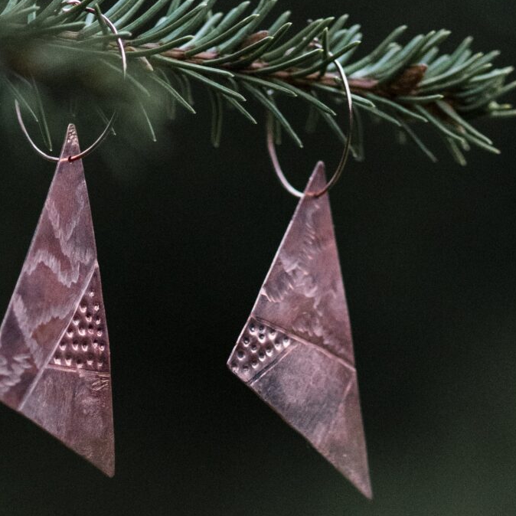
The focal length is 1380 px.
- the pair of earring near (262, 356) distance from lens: 19.4 centimetres
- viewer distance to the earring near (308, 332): 20.2 centimetres
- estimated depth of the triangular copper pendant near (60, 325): 18.0 centimetres
